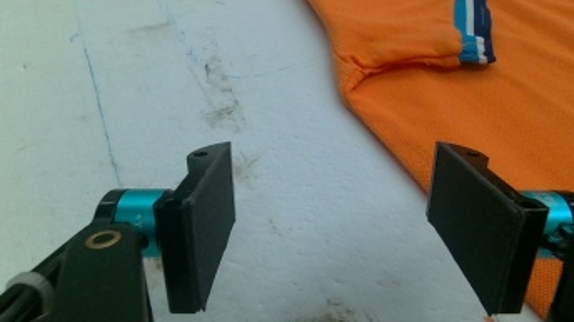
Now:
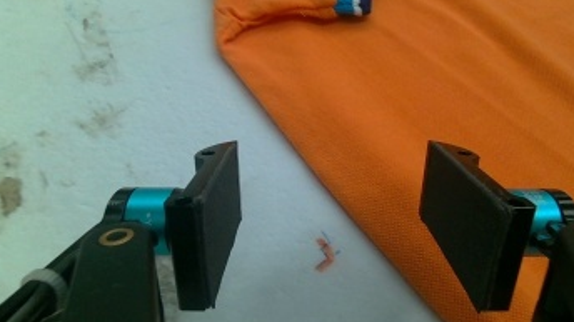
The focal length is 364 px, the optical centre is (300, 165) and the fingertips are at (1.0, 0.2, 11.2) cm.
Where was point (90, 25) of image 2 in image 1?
[212, 70]
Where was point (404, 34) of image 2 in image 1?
[533, 83]
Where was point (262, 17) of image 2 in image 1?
[383, 65]
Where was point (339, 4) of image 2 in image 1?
[464, 52]
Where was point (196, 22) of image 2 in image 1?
[314, 68]
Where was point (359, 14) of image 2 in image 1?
[484, 62]
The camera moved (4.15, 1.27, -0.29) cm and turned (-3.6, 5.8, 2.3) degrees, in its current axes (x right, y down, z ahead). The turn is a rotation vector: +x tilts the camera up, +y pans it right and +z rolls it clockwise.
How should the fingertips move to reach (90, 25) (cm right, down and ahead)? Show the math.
Match in image 1: (212, 70)
Lens distortion: small
Without the rotation = (212, 70) rotated by (3.6, -5.8, -2.3) degrees = (165, 46)
Parallax in x = 165 - 90 = 75 px
Pixels from centre = 165 - 300 = -135 px
Depth = (focal length · move right - pixels from centre · move ahead) / parallax = (364 · 4.15 - (-135) · (-0.29)) / 75 = (1510.6 - 39.15) / 75 = 1471.45 / 75 = 19.6 cm
Right of the camera = (x - centre x) · depth / focal length = (90 - 300) · 19.6 / 364 = -11.3 cm
Down from the camera = (y - centre y) · depth / focal length = (25 - 165) · 19.6 / 364 = -7.5 cm
From the fingertips = (right, down, depth) - fingertips = (-11.3, -7.5, 19.6) - (1.0, 0.2, 11.2) = (-12.3, -7.7, 8.4) cm
Would the fingertips close on that exact spot? no
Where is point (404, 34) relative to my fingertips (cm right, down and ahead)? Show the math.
Match in image 1: (533, 83)
Lens distortion: small
Without the rotation = (533, 83) rotated by (3.6, -5.8, -2.3) degrees = (484, 56)
Parallax in x = 484 - 404 = 80 px
Pixels from centre = 484 - 300 = 184 px
Depth = (focal length · move right - pixels from centre · move ahead) / parallax = (364 · 4.15 - 184 · (-0.29)) / 80 = (1510.6 - (-53.36)) / 80 = 1563.96 / 80 = 19.5 cm
Right of the camera = (x - centre x) · depth / focal length = (404 - 300) · 19.5 / 364 = 5.6 cm
Down from the camera = (y - centre y) · depth / focal length = (34 - 165) · 19.5 / 364 = -7.0 cm
From the fingertips = (right, down, depth) - fingertips = (5.6, -7.0, 19.5) - (1.0, 0.2, 11.2) = (4.6, -7.2, 8.3) cm
Would the fingertips close on that exact spot? no
